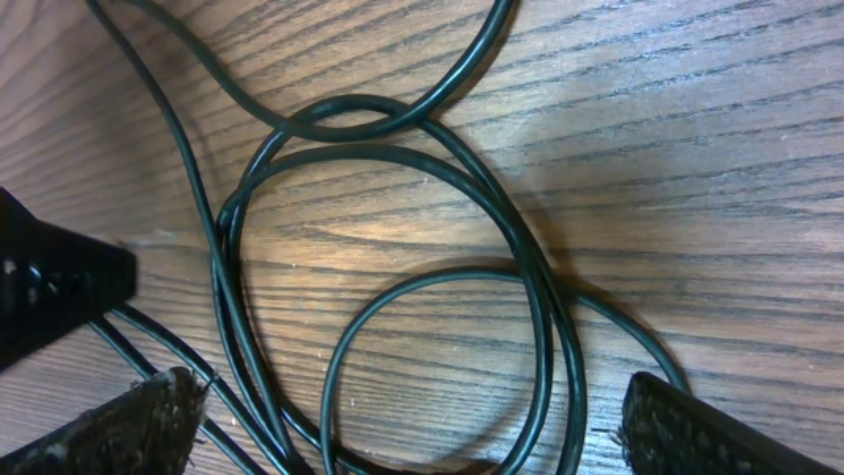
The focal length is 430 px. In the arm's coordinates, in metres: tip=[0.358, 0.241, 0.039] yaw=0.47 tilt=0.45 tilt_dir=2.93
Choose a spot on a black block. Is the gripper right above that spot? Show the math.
Black block: pixel (54, 285)
Spot straight below the gripper: (469, 322)
Error right in the image: about -0.097 m
Error up in the image: about 0.019 m
Image right, in the arm's axes = (cos(yaw), sin(yaw)) = (cos(0.47), sin(0.47)) = (0.892, 0.453)
Image up, in the arm's axes = (-sin(yaw), cos(yaw)) = (-0.453, 0.892)
Move = error right * image right + error up * image up = -0.097 * (0.892, 0.453) + 0.019 * (-0.453, 0.892) = (-0.095, -0.027) m
Target = tip + move = (0.358, 0.241) + (-0.095, -0.027) = (0.263, 0.214) m
Distance to move = sqrt((-0.095)^2 + (-0.027)^2) = 0.099 m
Lined up (within 0.02 m)? 0.099 >= 0.02, so no
